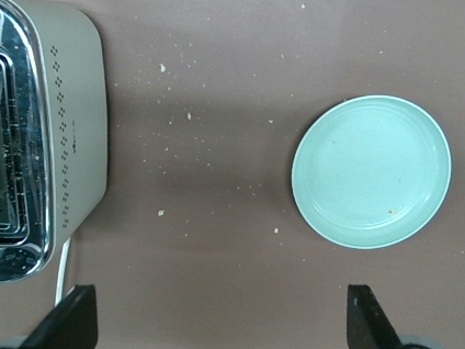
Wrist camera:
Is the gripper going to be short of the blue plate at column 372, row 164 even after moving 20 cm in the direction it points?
yes
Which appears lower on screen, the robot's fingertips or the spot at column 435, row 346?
the spot at column 435, row 346
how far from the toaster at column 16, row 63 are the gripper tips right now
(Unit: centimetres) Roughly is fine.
26
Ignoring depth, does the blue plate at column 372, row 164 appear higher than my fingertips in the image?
yes
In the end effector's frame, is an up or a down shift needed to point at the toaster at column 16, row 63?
up
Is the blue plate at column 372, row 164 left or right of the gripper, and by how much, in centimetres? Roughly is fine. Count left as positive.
-16
